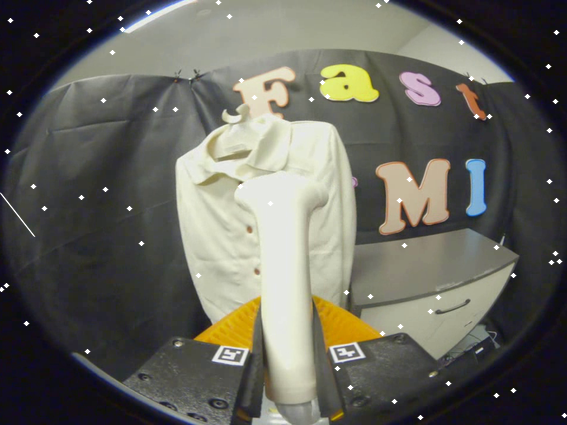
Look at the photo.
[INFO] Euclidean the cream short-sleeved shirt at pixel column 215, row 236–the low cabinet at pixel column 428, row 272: 0.508 m.
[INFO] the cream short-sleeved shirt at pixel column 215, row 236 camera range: 0.402 m.
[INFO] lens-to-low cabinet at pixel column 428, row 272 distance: 0.345 m.
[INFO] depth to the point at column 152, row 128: 0.528 m.
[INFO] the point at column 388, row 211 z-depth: 0.660 m.
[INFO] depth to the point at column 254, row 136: 0.360 m.
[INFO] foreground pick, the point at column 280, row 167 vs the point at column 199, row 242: The point at column 280, row 167.
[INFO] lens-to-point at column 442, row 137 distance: 0.535 m.
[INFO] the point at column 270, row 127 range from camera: 0.341 m.
